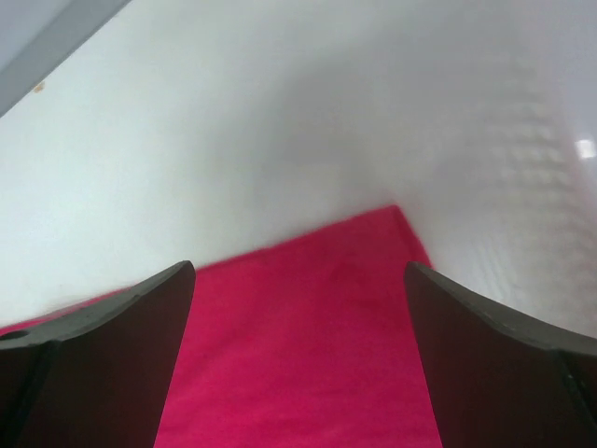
- From where this photo was taken, how far away is the point at column 318, row 255 (inches)? Leave out the unit.
= 7.9
- In this picture, how far from the camera is the point at column 103, row 92 (inches)? Leave out the unit.
= 8.4
- Find the distance between the point at column 103, row 92 and the point at column 272, row 52. [inches] Leave out the unit.
= 4.3
